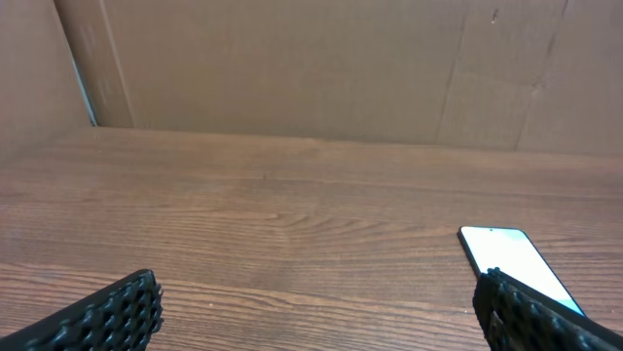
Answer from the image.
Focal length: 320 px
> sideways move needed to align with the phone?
right: 20.6 cm
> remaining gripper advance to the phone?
20.3 cm
